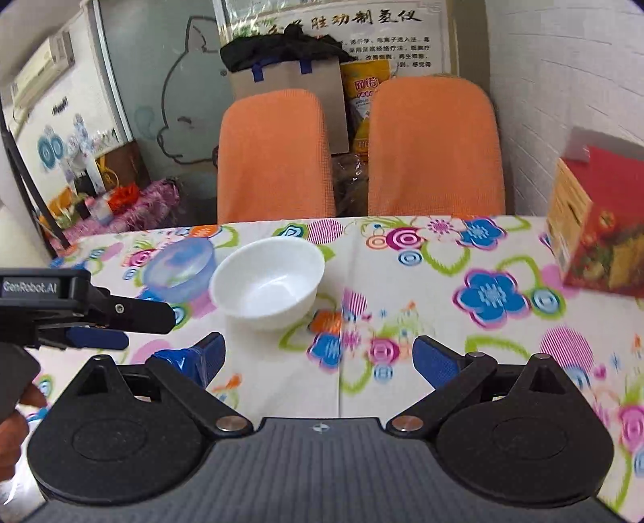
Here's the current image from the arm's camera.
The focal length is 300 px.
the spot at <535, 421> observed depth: 4.7 cm
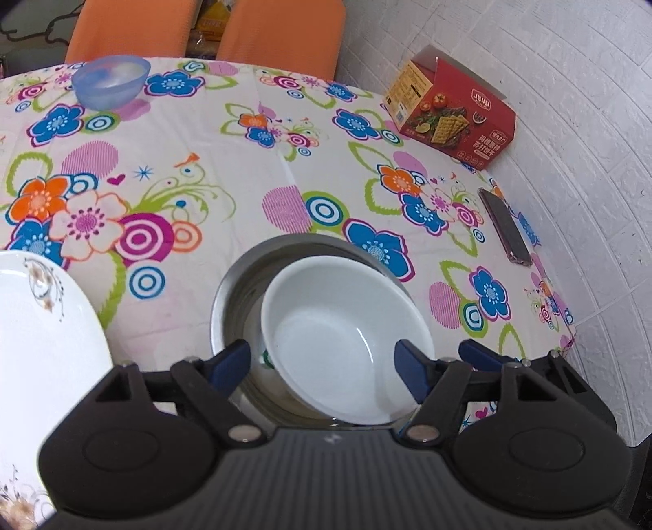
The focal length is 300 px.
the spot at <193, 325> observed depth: 19.1 cm
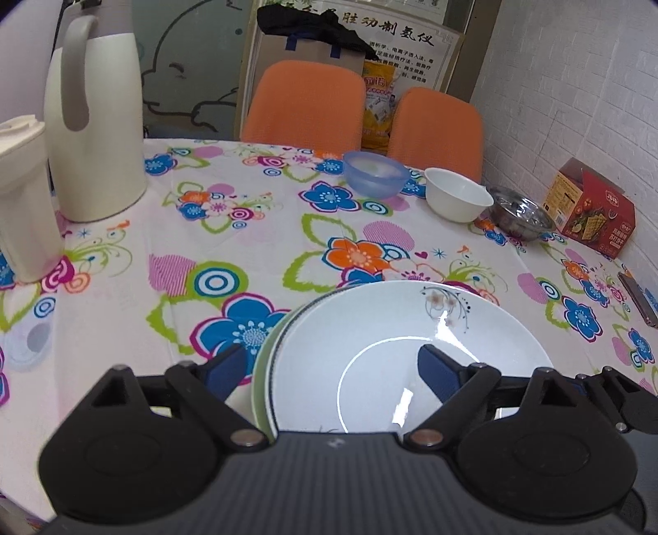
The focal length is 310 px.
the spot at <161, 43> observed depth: 97.6 cm
